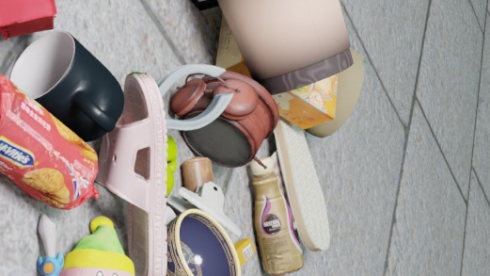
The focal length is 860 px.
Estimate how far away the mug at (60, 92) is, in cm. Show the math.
Edges: (26, 47), (116, 123)
Physical span across the line of sight: about 12.0 cm
Span in the image = sqrt((116 - 26)^2 + (123 - 47)^2) = 118 px
Distance from the camera = focal length * physical span / span in the image = 860 * 12.0 / 118 = 87.5 cm
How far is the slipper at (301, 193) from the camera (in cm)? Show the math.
Edges: (283, 120), (321, 250)
Physical span across the line of sight: about 20.8 cm
Span in the image = sqrt((321 - 283)^2 + (250 - 120)^2) = 135 px
Distance from the camera = focal length * physical span / span in the image = 860 * 20.8 / 135 = 132.5 cm
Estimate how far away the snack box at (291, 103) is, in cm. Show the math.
Edges: (216, 52), (335, 110)
Physical span across the line of sight: about 19.5 cm
Span in the image = sqrt((335 - 216)^2 + (110 - 52)^2) = 132 px
Distance from the camera = focal length * physical span / span in the image = 860 * 19.5 / 132 = 127.0 cm
